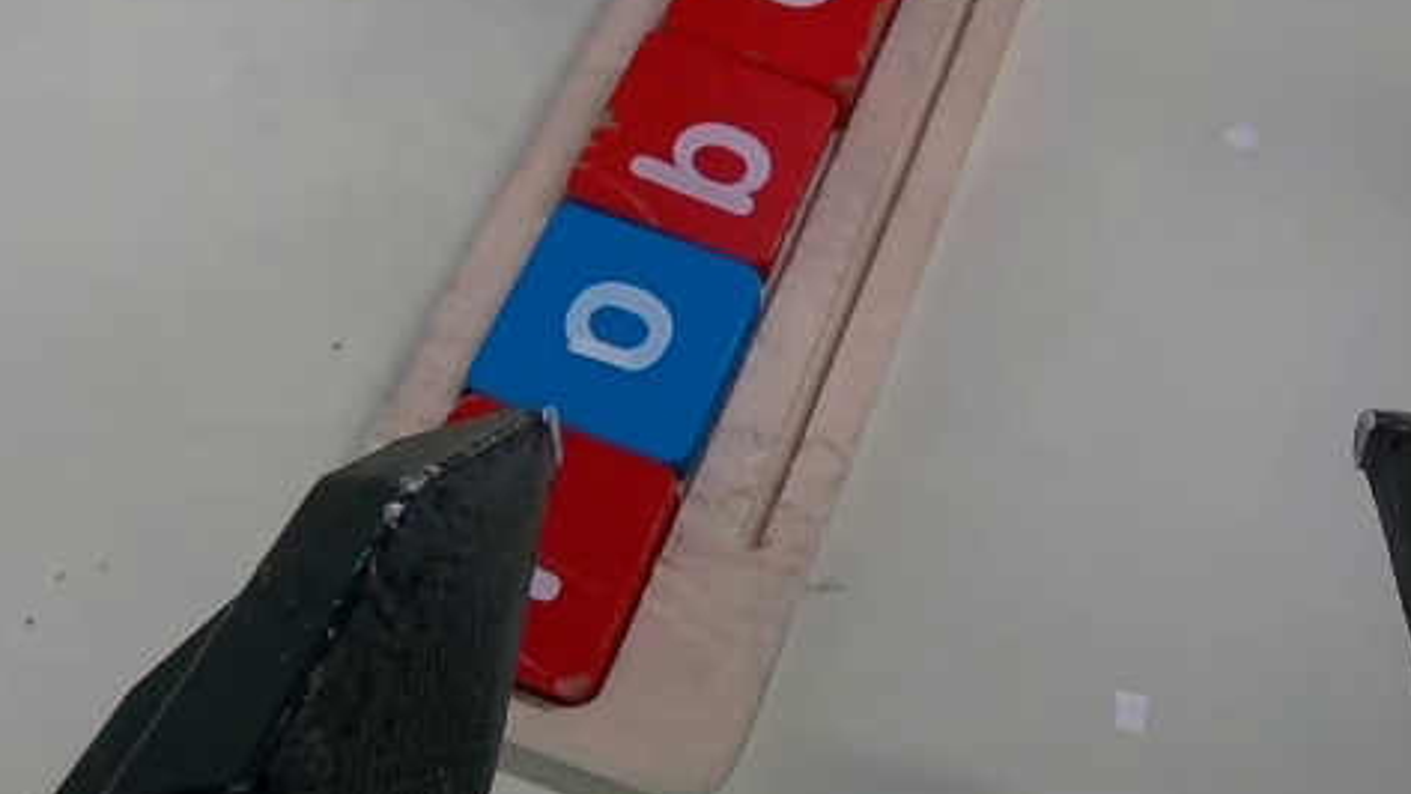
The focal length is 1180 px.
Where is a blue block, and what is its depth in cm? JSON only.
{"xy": [624, 329], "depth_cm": 15.7}
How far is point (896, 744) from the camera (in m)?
0.146
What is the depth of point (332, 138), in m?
0.175
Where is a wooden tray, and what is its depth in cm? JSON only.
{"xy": [663, 732], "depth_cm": 14.3}
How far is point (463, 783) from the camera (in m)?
0.082
